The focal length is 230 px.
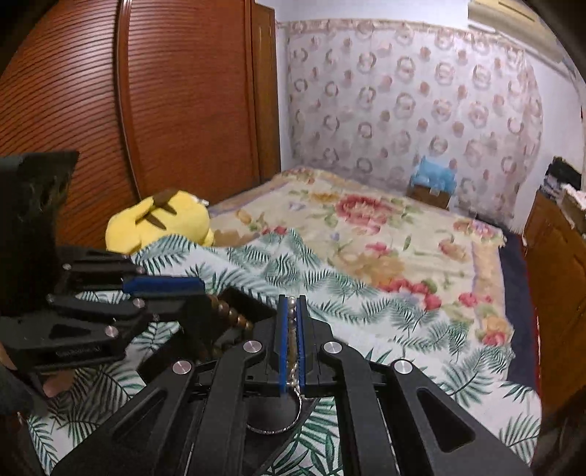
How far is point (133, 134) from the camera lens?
61.9 cm

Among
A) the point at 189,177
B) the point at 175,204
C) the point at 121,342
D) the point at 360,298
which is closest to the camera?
the point at 121,342

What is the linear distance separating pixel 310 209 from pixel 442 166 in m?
1.29

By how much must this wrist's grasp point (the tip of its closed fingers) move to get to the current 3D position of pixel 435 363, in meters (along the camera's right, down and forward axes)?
(0.148, 0.084, 0.047)

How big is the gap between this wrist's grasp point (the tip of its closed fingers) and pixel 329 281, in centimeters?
54.5

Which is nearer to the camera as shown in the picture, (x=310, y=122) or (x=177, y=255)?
(x=177, y=255)

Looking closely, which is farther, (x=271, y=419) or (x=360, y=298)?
(x=360, y=298)

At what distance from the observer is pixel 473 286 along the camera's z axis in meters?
0.59

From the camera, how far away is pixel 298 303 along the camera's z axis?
11.6cm

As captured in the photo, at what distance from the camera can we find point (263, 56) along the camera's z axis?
4.712 feet

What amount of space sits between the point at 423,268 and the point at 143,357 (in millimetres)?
799

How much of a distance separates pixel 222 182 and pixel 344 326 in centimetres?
106.6

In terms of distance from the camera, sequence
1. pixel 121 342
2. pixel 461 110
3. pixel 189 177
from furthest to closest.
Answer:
1. pixel 461 110
2. pixel 189 177
3. pixel 121 342

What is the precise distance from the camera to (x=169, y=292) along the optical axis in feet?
0.44

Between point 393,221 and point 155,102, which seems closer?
point 155,102

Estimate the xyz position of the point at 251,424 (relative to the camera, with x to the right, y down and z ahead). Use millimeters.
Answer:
(-34, 149, 145)

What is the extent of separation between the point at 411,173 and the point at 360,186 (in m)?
0.77

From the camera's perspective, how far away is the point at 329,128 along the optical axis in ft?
5.99

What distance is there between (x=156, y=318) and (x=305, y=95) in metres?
2.19

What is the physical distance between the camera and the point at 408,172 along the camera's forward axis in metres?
1.64

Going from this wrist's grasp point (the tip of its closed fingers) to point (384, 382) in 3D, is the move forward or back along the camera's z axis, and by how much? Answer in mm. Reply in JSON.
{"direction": "back", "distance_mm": 64}

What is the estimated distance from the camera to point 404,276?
2.180 feet

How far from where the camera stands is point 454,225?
2.937 feet

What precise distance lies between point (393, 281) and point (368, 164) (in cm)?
147.6

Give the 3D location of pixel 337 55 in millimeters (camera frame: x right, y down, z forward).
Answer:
(388, -1623, 1371)

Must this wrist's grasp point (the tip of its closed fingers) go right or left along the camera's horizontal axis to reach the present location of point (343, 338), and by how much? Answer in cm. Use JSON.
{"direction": "right", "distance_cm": 5.3}

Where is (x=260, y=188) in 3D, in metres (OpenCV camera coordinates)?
(-0.168, -0.314, 1.181)
